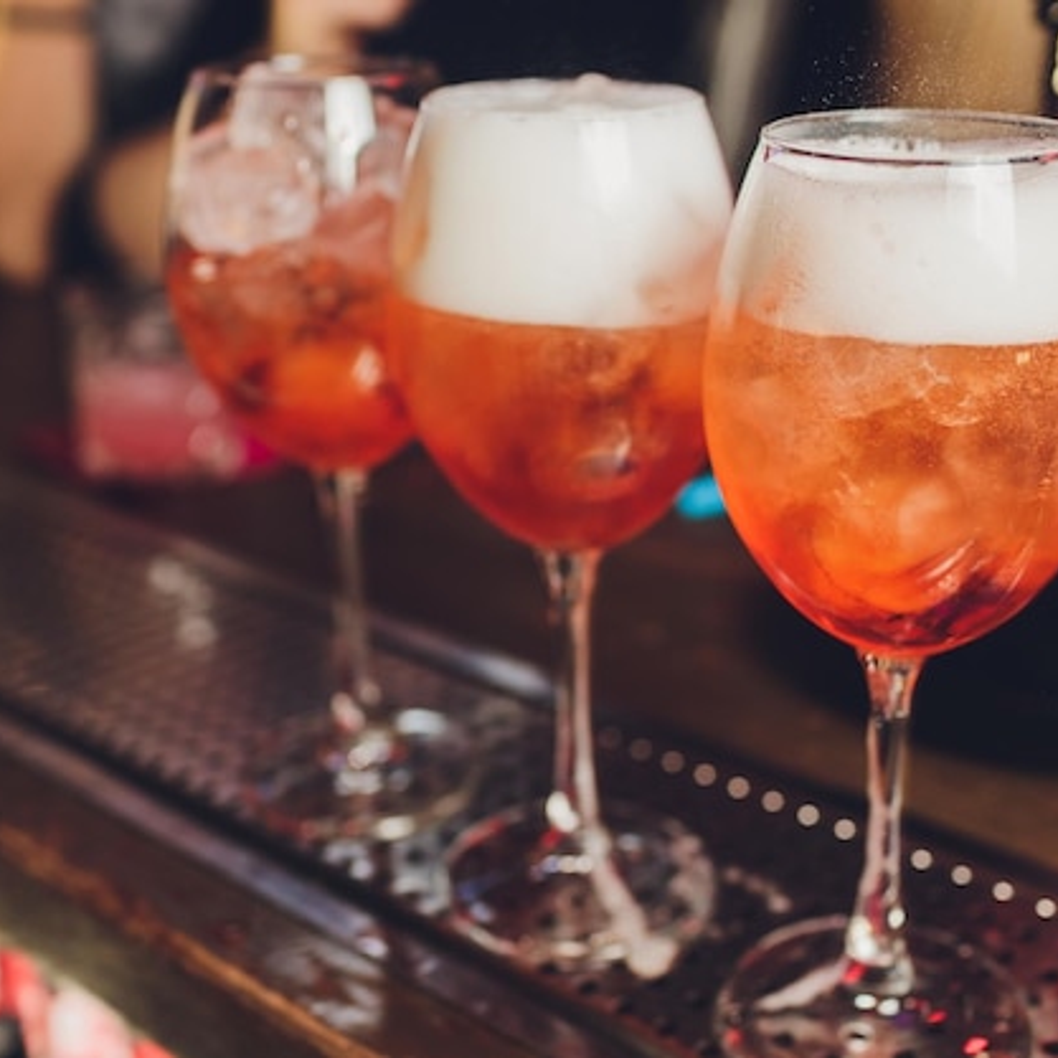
**Question:** Does the white foam head seen at (924, 242) appear deeper in the image than the wine glass seen at (569, 440)?
**Answer:** nope

**Question:** distance from camera to the red liquid seen at (909, 470)? (Unit: centimeters)
**Answer:** 50.9cm

**Question:** Guess how far the glass stem seen at (884, 838) is from the lens. (Unit: centimeters)
**Answer:** 57.1cm

**Question:** Quick one: depth of the glass rim seen at (927, 138)? (Unit: centimeters)
**Answer:** 53.3cm

**Question:** Next, the distance between the glass rim seen at (927, 138) and the glass stem seen at (884, 838). (Unit: centimeters)
**Answer:** 16.2cm

**Question:** Range to the spot at (978, 6)? (Unit: centimeters)
**Answer:** 53.4cm

**Question:** what is distance of the spot at (767, 460) to the camera
(Unit: centimeters)
**Answer:** 52.0cm

